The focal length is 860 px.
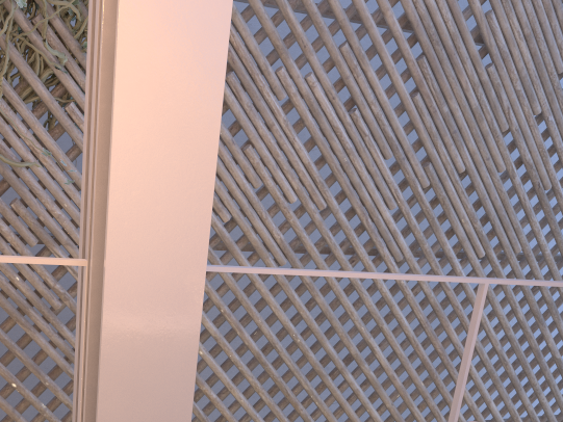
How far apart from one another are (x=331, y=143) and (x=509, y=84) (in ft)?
2.62

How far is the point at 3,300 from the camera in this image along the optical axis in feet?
8.85

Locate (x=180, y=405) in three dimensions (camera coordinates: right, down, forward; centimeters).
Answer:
(-15, 28, 127)

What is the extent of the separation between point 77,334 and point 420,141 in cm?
234

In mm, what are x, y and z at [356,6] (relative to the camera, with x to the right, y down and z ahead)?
(236, -631, 3255)

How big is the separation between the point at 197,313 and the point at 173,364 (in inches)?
3.2

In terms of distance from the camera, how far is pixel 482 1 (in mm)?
3588

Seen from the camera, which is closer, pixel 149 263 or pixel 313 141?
pixel 149 263

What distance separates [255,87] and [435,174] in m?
0.84

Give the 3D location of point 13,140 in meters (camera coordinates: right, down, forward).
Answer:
(-0.79, -0.20, 2.67)

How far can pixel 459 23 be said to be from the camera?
11.4ft

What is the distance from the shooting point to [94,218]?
1269 mm

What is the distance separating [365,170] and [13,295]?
137 centimetres

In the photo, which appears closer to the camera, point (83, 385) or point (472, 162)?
point (83, 385)

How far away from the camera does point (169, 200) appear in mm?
1230

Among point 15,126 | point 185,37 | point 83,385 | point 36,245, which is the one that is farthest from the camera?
point 36,245

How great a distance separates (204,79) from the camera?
1.24 meters

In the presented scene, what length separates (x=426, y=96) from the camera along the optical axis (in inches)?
136

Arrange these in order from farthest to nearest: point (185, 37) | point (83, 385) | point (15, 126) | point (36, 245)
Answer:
point (36, 245) > point (15, 126) > point (83, 385) > point (185, 37)

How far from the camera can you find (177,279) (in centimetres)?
125

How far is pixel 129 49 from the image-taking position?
1.19 meters

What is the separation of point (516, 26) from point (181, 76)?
2622 millimetres

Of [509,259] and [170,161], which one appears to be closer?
[170,161]
